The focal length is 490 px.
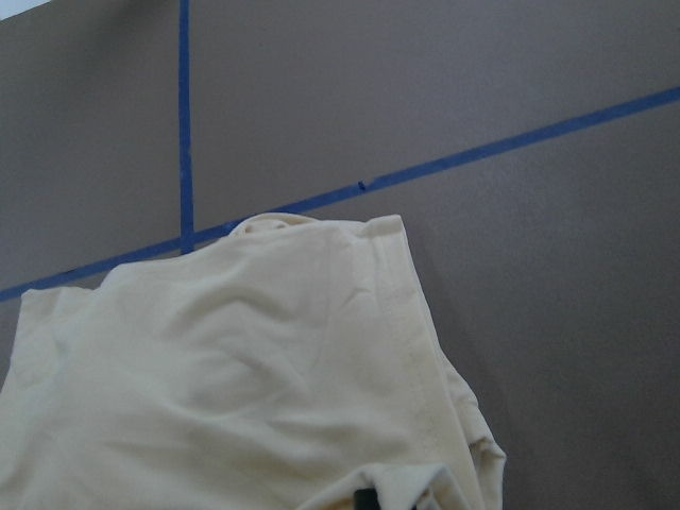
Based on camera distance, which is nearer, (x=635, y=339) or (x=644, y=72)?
(x=635, y=339)

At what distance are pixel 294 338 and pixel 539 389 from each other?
0.130 metres

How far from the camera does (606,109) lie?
1.030ft

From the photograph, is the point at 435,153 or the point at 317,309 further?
the point at 435,153

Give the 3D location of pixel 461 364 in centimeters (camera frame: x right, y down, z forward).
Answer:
(6.4, 5.9, 26.0)

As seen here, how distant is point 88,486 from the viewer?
254 mm

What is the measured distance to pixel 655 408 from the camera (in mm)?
229

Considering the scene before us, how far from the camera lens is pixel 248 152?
37.6 cm

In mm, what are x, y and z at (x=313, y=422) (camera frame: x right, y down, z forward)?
(-14, 85, 246)

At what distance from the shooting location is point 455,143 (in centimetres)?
33.1

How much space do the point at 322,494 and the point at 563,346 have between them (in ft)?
0.459

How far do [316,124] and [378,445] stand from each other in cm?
23.7

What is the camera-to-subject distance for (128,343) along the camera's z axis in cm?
29.4

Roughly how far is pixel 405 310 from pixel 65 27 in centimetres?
52.3

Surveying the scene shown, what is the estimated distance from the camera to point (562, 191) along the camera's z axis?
11.58 inches

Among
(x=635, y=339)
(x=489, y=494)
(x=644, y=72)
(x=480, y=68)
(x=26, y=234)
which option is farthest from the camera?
(x=26, y=234)

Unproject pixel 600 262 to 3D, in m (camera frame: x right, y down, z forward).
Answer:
(0.142, 0.005, 0.268)

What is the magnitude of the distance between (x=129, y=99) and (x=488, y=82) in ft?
1.031

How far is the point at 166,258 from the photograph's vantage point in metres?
0.344

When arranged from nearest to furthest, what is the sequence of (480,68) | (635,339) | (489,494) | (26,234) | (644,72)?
(489,494)
(635,339)
(644,72)
(480,68)
(26,234)

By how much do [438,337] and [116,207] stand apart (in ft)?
0.878

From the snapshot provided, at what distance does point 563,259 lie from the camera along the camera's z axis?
0.274 m
